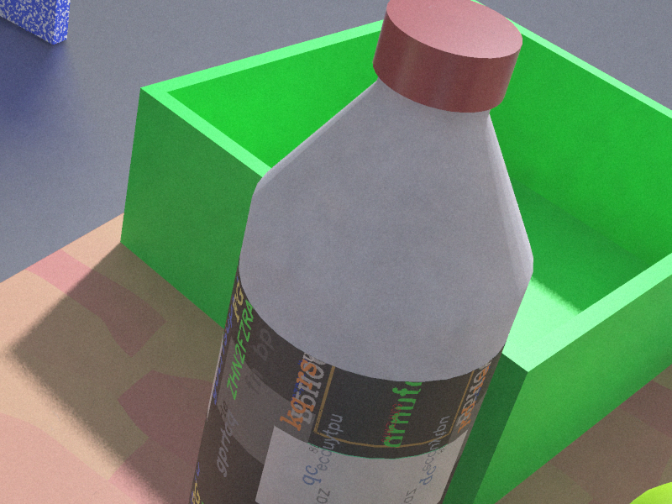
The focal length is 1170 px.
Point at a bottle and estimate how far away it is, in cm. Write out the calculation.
Pixel: (375, 281)
Edge pixels: (244, 234), (524, 292)
Apparent span = sqrt((524 - 244)^2 + (292 - 234)^2) = 286 px
Physical span: about 6.6 cm
Distance from the camera = focal length * physical span / apparent span = 1170 * 6.6 / 286 = 27.0 cm
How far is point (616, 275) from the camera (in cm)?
50.9
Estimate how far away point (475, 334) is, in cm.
26.4
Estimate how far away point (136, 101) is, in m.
2.391
